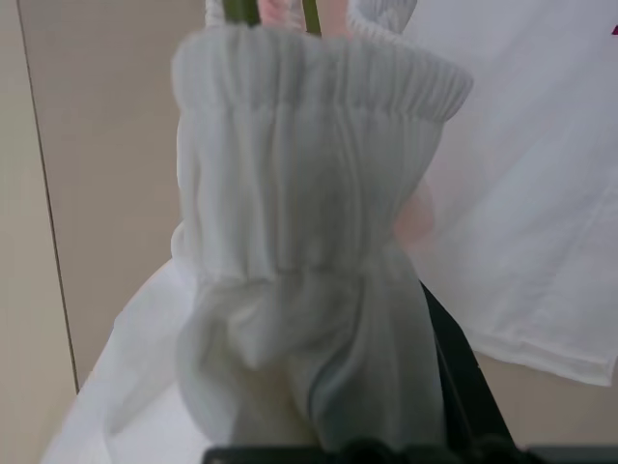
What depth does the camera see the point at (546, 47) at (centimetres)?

16.3 centimetres

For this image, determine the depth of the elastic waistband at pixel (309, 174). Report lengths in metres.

0.116 metres

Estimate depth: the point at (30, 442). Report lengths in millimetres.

233 millimetres

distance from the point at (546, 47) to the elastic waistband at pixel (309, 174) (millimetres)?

131 millimetres

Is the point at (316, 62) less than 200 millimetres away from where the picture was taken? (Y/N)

Y

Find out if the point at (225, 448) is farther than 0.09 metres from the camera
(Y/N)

N

